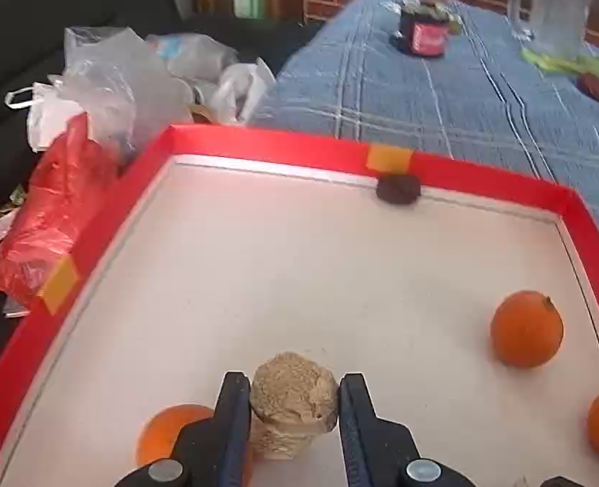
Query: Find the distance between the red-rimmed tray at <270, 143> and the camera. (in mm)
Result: About 264 mm
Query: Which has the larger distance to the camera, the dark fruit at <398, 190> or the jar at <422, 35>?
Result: The jar
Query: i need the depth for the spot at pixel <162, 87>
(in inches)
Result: About 27.6 in
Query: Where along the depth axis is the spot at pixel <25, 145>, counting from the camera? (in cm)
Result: About 78.1 cm
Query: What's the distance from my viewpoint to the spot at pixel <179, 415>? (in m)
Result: About 0.121 m
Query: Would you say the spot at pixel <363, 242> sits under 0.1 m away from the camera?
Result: No
